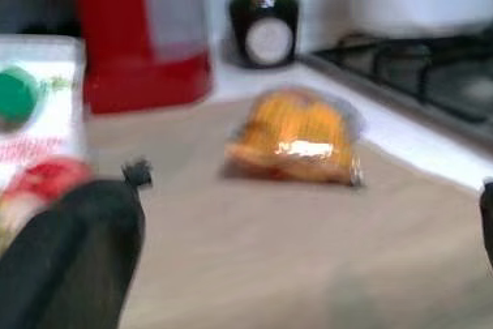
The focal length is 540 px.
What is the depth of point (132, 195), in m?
0.10
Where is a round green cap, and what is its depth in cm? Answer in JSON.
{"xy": [12, 88], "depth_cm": 29.3}
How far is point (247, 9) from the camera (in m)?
0.69
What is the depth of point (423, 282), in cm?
27.5
